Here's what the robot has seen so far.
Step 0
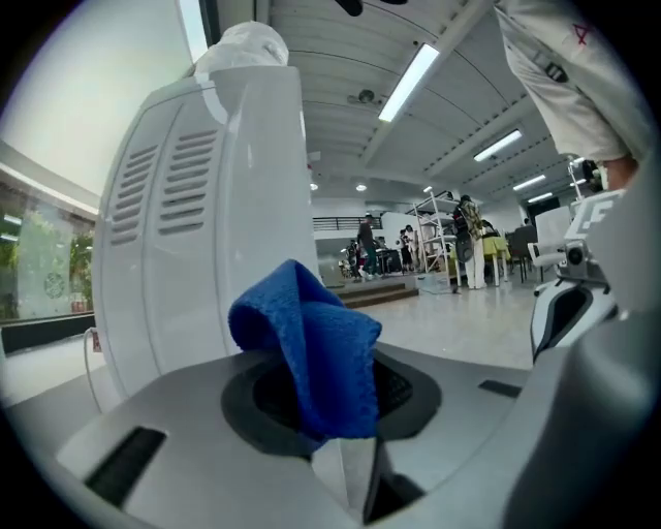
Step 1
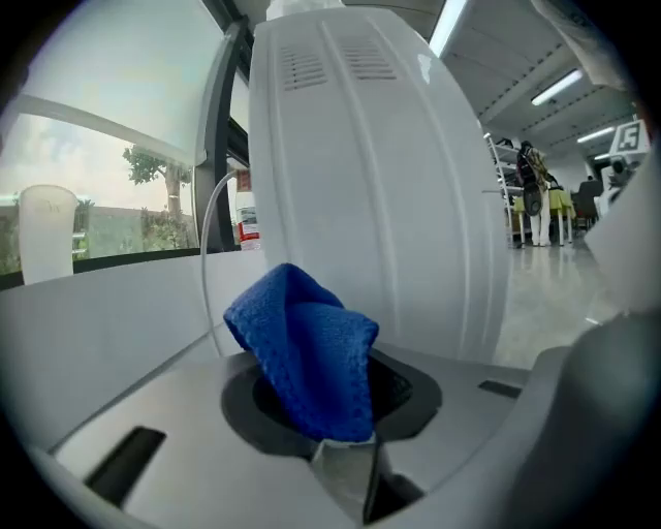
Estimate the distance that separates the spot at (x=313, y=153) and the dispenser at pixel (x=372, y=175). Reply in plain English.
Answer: Estimated: 0.06 metres.
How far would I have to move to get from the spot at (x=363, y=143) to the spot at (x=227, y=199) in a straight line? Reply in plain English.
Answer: They're about 0.60 metres apart.
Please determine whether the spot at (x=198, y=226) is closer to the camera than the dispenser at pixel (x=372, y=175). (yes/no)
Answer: No.
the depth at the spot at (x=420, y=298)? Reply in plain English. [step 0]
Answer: About 2.11 metres from the camera.
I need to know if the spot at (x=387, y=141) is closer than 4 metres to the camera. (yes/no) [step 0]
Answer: Yes.
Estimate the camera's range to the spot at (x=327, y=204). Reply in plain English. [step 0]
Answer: Somewhere near 4.98 metres.
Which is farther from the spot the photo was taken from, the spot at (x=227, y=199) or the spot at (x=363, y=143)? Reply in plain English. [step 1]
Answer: The spot at (x=227, y=199) is further away.
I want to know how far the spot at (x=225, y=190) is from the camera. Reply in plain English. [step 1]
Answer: Looks like 0.50 metres.
